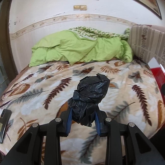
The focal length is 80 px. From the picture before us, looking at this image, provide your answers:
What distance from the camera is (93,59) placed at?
69.4 cm

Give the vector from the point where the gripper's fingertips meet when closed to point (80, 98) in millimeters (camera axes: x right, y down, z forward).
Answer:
(-4, -17, -27)

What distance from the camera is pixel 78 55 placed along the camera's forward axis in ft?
2.086

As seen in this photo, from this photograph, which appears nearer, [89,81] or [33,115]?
[89,81]

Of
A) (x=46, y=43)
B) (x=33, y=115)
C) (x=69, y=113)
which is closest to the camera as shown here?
(x=69, y=113)

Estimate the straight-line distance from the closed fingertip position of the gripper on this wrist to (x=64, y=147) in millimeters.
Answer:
134

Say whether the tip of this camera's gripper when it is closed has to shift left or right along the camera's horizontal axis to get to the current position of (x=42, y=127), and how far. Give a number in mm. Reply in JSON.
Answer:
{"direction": "left", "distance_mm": 43}

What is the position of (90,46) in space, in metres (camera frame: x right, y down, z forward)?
(0.070, -0.324, 0.660)

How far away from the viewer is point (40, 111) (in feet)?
0.780

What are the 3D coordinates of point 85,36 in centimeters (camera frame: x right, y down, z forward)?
(2.7, -45.2, 67.5)

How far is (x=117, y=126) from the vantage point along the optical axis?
0.204 ft

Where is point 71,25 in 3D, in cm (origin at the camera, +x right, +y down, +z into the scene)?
(-13.8, -72.7, 79.5)

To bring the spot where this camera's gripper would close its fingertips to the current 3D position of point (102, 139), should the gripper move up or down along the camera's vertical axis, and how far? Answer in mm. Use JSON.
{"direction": "down", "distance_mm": 108}

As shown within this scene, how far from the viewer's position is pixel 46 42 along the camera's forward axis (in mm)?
635

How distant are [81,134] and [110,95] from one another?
195 mm

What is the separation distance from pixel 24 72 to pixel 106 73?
0.721 meters

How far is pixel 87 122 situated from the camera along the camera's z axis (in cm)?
9.4

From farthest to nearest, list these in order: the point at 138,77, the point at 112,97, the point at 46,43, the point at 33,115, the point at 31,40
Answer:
the point at 31,40, the point at 46,43, the point at 138,77, the point at 112,97, the point at 33,115

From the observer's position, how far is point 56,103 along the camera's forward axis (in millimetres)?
273

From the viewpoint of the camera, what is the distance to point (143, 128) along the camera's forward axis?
155 millimetres

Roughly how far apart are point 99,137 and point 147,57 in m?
0.767

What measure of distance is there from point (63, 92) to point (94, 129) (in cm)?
20.7

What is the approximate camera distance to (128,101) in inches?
10.07

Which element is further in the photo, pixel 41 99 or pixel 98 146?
pixel 41 99

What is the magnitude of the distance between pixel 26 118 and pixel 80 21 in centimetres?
109.5

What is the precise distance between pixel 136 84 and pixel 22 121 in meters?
0.539

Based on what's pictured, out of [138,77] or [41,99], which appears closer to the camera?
[41,99]
